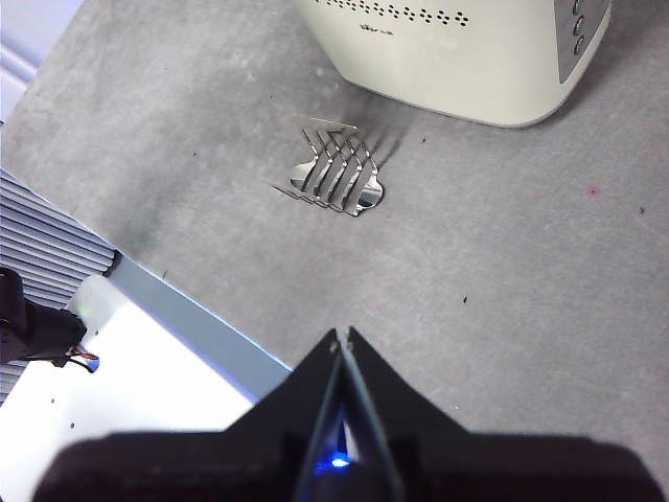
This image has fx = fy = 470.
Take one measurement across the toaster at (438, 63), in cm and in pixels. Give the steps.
Actual span: about 23.1 cm
Edges: (333, 63), (589, 63)
Apparent span = 589 - 333 = 256 px
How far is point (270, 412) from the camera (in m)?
0.085
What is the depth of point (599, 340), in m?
0.344
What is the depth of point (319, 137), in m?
0.511
